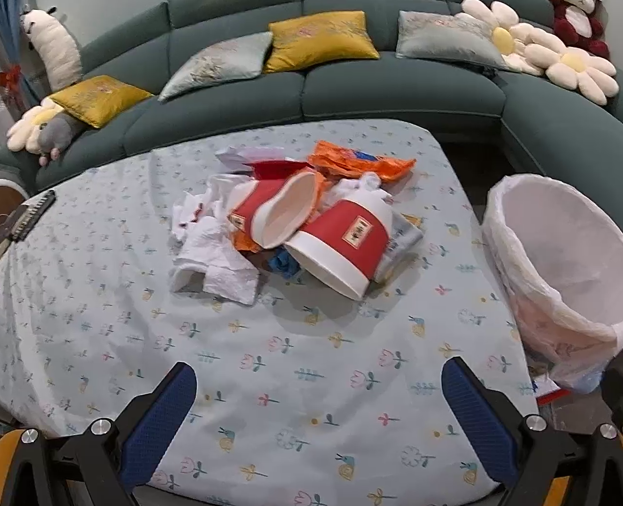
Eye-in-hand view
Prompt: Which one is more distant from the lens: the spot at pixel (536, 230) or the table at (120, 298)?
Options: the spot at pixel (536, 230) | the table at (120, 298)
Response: the spot at pixel (536, 230)

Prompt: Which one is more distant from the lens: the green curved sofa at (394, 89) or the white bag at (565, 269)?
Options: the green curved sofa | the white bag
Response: the green curved sofa

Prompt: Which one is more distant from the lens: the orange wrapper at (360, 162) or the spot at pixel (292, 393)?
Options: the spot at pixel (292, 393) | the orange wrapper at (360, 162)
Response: the orange wrapper at (360, 162)

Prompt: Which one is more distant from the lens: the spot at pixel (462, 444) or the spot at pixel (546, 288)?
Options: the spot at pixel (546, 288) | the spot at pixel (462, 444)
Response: the spot at pixel (546, 288)

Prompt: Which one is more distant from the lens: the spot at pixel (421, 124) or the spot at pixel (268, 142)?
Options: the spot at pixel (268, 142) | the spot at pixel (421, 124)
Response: the spot at pixel (421, 124)

